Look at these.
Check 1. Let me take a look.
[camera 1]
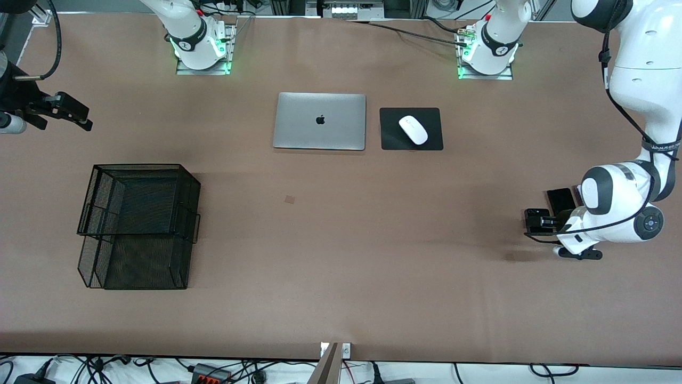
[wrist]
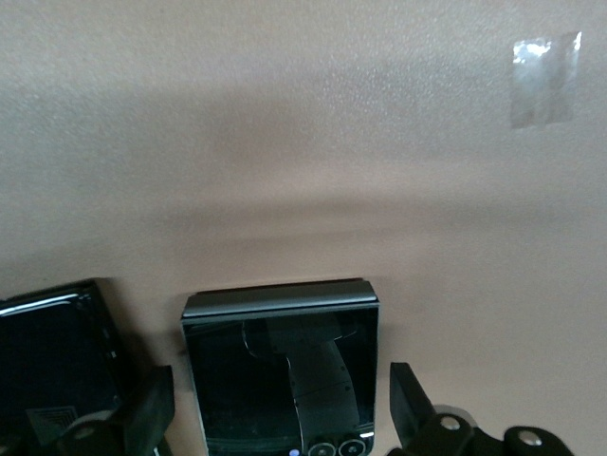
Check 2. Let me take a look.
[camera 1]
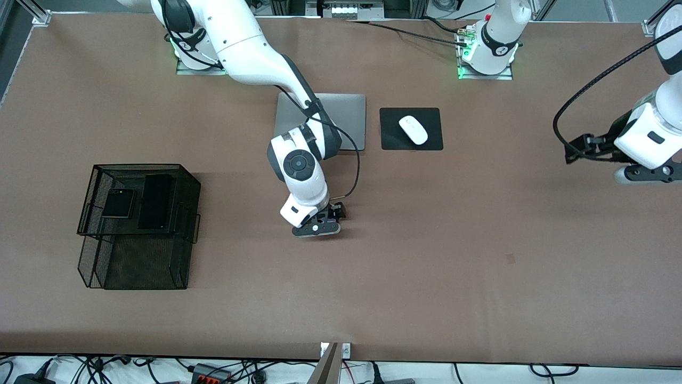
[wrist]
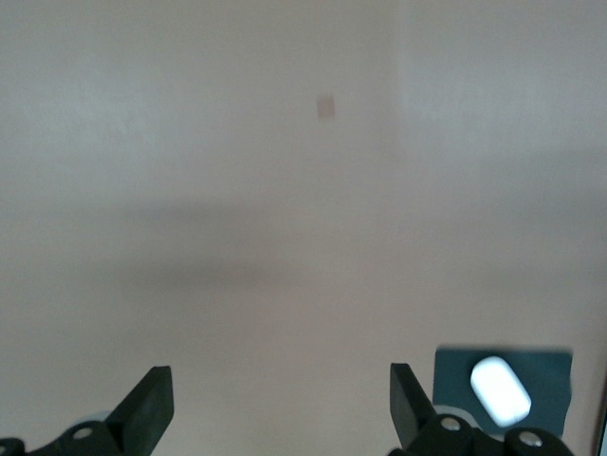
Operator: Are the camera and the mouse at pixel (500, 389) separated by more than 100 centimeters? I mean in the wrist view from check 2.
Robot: No.
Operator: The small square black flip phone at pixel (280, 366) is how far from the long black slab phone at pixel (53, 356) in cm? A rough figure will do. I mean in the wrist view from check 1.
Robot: 8
